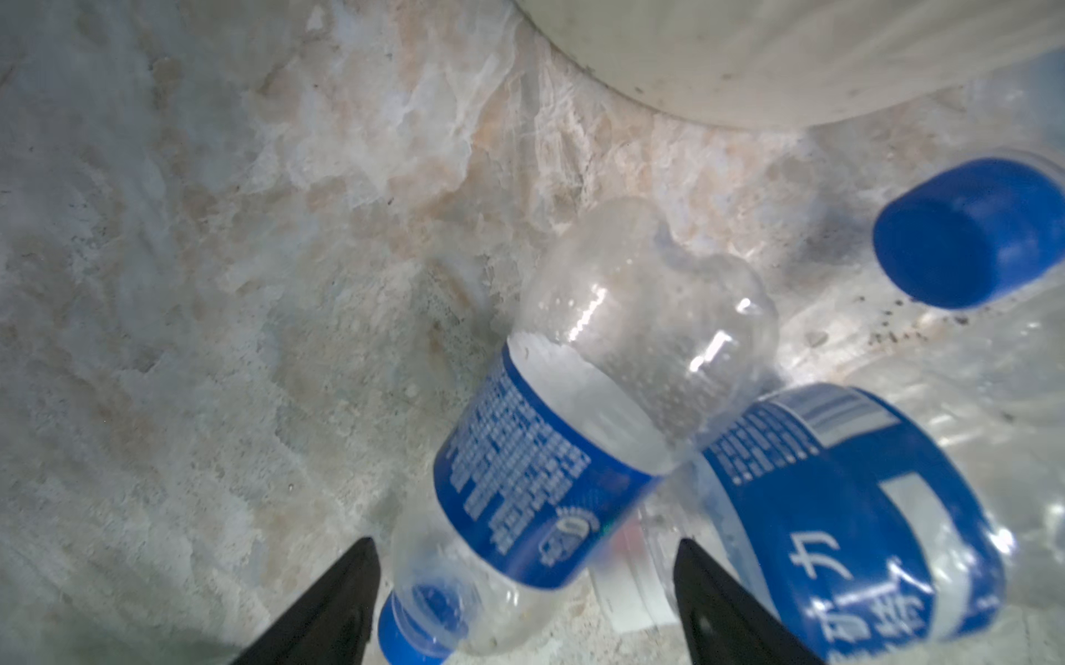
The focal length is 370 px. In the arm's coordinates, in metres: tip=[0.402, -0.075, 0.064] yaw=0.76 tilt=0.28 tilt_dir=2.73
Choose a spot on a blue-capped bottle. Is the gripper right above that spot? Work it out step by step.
Blue-capped bottle: pixel (523, 492)
Spot straight below the gripper: (521, 558)
Gap right in the picture ≈ 0.001 m
Gap up in the picture ≈ 0.020 m
Picture right, in the arm's axes = (cos(yaw), sin(yaw)) = (cos(0.76), sin(0.76)) = (0.725, 0.689)
Picture up, in the arm's axes = (-sin(yaw), cos(yaw)) = (-0.689, 0.725)
Move = gap right × picture right + gap up × picture up = 0.001 × (0.725, 0.689) + 0.020 × (-0.689, 0.725) = (-0.013, 0.015) m
New position = tip + move = (0.402, -0.075) + (-0.013, 0.015) = (0.389, -0.060) m
Distance to move = √((-0.013)² + 0.015²) = 0.01985 m
Lined up (within 0.02 m)? 0.01985 < 0.02, so yes
